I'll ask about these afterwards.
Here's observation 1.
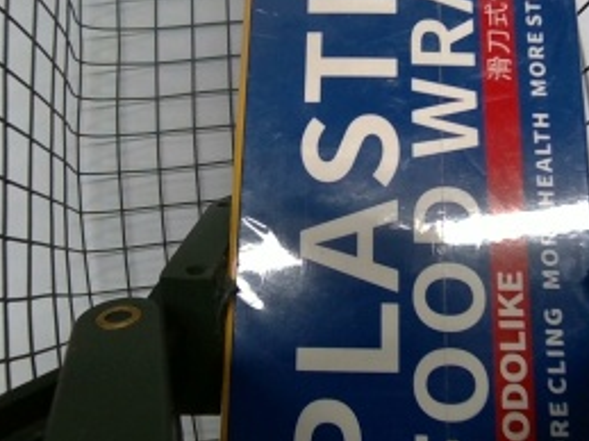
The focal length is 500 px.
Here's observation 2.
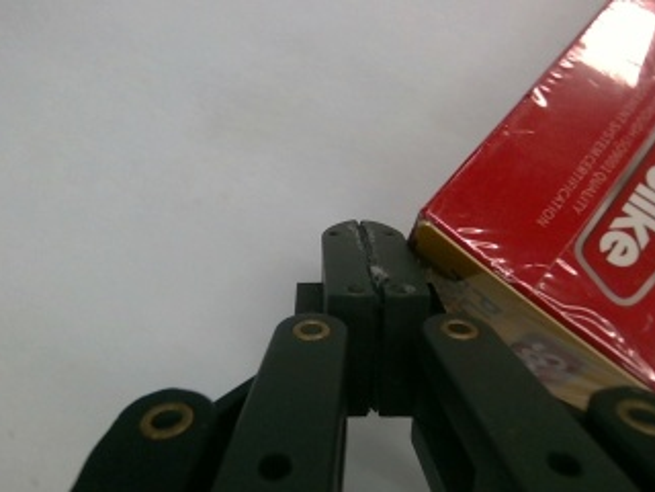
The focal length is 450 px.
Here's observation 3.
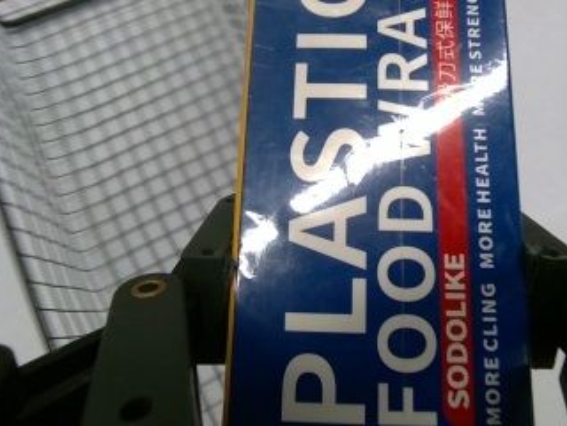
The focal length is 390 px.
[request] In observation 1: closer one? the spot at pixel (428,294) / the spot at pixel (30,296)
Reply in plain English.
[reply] Closer: the spot at pixel (428,294)
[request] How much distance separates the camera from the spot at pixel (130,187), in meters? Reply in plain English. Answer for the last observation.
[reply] About 0.268 m from the camera.
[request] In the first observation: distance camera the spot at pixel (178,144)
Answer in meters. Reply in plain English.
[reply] 0.185 m or so.
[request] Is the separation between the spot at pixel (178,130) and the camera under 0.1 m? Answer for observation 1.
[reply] No.
